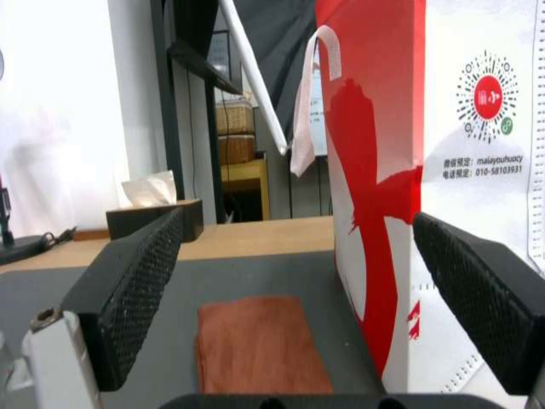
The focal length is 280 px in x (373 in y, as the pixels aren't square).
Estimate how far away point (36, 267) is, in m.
0.666
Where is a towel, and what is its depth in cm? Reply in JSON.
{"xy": [258, 343], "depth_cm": 27.1}
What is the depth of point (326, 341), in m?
0.315
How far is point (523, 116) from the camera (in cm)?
17.3
